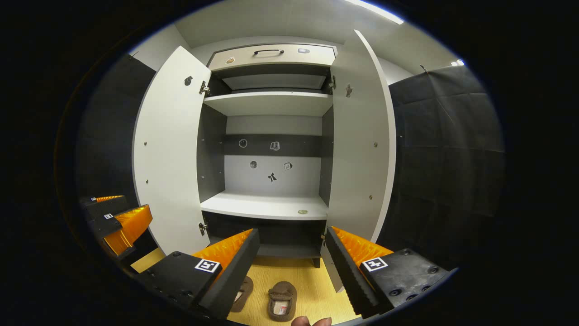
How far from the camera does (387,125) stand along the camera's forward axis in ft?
0.58

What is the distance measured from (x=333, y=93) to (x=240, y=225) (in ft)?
2.59

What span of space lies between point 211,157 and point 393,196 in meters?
1.26

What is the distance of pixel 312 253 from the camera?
0.47m

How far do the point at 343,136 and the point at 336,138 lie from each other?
54 mm

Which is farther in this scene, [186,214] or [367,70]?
[186,214]

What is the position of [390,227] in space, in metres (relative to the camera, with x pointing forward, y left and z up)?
(0.895, -0.815, -0.564)

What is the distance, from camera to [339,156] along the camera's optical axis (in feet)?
1.29

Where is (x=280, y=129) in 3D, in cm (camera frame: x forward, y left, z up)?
(71.4, 5.4, 21.1)

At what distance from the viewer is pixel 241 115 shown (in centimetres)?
70.1

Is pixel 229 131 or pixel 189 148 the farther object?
pixel 229 131

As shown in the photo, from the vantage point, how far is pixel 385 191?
0.605 ft

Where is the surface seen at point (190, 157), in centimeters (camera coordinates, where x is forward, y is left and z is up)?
(39.6, 32.9, 3.2)

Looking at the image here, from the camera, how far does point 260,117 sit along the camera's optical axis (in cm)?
70.6

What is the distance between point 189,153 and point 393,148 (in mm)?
526

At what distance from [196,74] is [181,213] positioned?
1.644ft

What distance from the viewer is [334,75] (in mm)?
383

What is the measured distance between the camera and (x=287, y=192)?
29.28 inches

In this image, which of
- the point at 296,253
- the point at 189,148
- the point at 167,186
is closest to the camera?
the point at 167,186

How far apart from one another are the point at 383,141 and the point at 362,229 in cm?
18.6

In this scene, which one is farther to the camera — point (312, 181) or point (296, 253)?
point (312, 181)

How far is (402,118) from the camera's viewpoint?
83.4 centimetres

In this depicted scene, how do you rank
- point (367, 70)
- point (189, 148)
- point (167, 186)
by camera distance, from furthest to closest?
1. point (189, 148)
2. point (167, 186)
3. point (367, 70)
